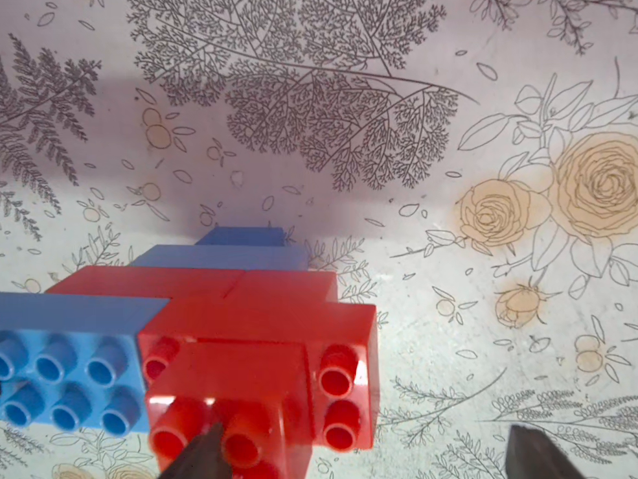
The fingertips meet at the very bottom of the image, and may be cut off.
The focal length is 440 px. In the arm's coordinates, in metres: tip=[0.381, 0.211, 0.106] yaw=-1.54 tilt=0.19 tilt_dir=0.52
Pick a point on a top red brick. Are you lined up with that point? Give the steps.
Top red brick: at (236, 390)
Where the gripper would land: (398, 273)
Offset right in the picture ~ -0.034 m
Offset up in the picture ~ 0.014 m, after correcting for the viewing angle (in raw pixels, the point is below the landing spot)
Picture right, in the arm's axes = (cos(yaw), sin(yaw)) = (cos(-1.54), sin(-1.54)) = (0.031, -1.000)
Picture up, in the arm's axes = (-sin(yaw), cos(yaw)) = (1.000, 0.031)
Move = offset right * picture right + offset up * picture up = -0.034 * (0.031, -1.000) + 0.014 * (1.000, 0.031) = (0.013, 0.034) m
New position = tip + move = (0.381, 0.211) + (0.013, 0.034) = (0.394, 0.245) m
Length of the move = sqrt(0.013**2 + 0.034**2) = 0.036 m
Lined up (within 0.02 m)? 0.036 >= 0.02, so no
